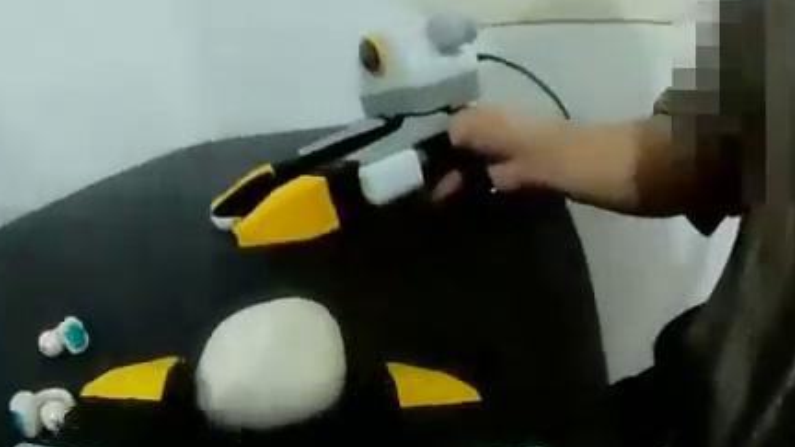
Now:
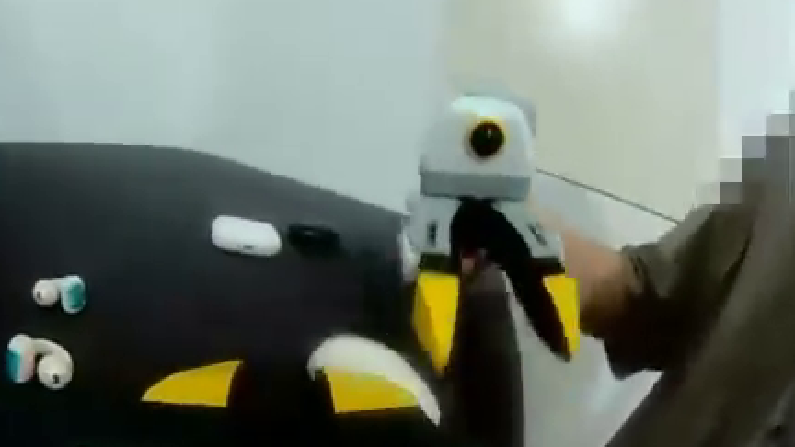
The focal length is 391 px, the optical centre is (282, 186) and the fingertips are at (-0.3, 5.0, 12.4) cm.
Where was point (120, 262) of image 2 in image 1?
[121, 285]
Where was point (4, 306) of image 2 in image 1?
[13, 370]
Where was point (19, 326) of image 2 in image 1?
[20, 385]
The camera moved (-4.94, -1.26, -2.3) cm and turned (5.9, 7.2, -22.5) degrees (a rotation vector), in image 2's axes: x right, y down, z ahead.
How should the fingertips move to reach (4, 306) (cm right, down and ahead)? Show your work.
In image 1: (13, 370)
Lens distortion: too large to triangulate
Depth by eye ≈ 14.9 cm
Right of the camera ≈ -13.6 cm
Down from the camera ≈ 5.9 cm
Offset = (right, down, depth) - fingertips = (-13.6, 5.9, 14.9) - (-0.3, 5.0, 12.4) = (-13.3, 0.9, 2.5) cm
If I closed now, would that point be between the fingertips? no
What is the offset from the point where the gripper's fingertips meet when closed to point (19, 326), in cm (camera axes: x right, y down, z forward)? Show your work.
In image 1: (20, 385)
Lens distortion: too large to triangulate
Depth by eye ≈ 14.0 cm
Right of the camera ≈ -12.0 cm
Down from the camera ≈ 6.4 cm
Offset = (right, down, depth) - fingertips = (-12.0, 6.4, 14.0) - (-0.3, 5.0, 12.4) = (-11.7, 1.4, 1.6) cm
If I closed now, would that point be between the fingertips? no
